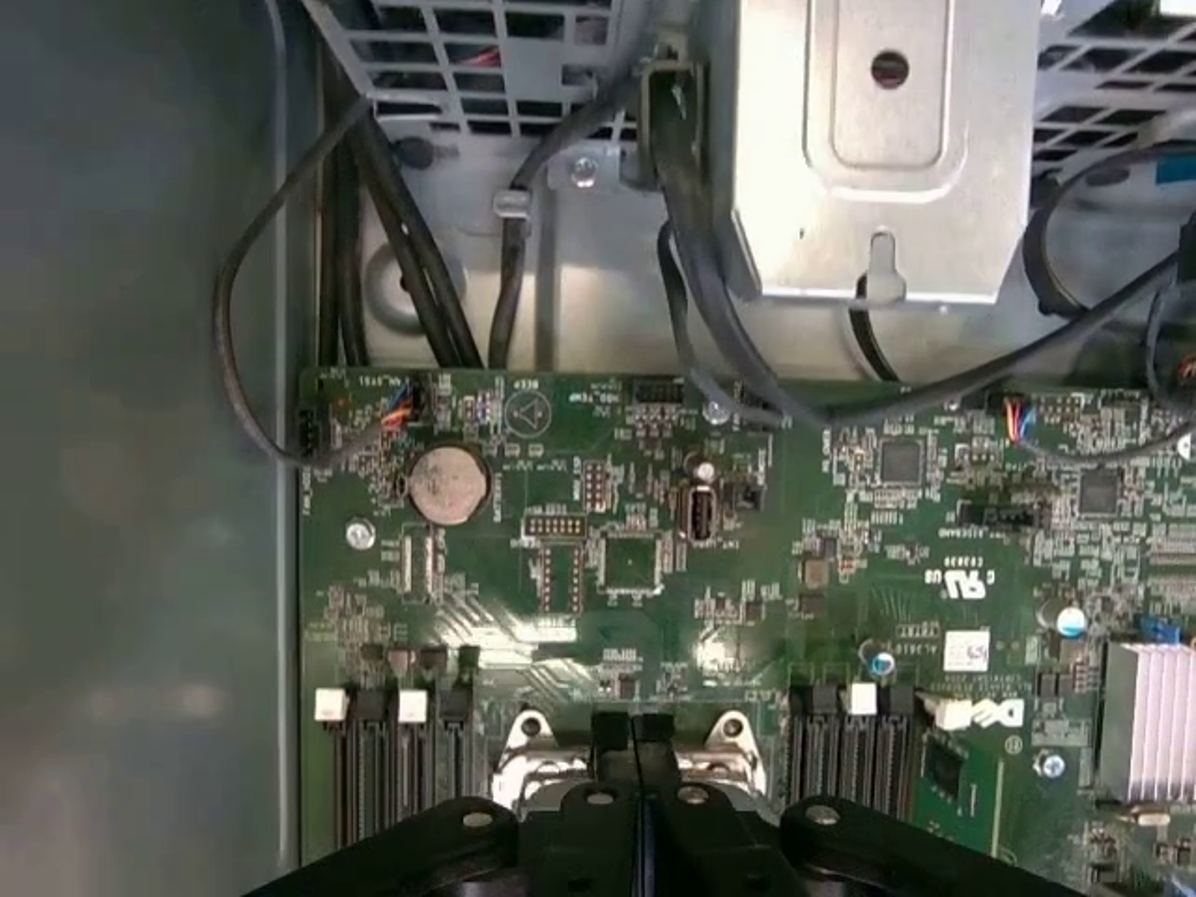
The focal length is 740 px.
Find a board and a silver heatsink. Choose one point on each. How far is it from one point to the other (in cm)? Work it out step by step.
Board: at (654, 552), depth ~ 20.2 cm
Silver heatsink: at (1148, 724), depth ~ 20.1 cm
Offset across the image ~ 14.3 cm
Depth offset = 20.2 - 20.1 = 0.1 cm
Distance = sqrt(offset across the image**2 + depth offset**2) = sqrt(14.3**2 + 0.1**2) = 14.3 cm
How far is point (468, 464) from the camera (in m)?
0.19
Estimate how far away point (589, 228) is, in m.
0.21
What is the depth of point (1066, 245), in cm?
21.6
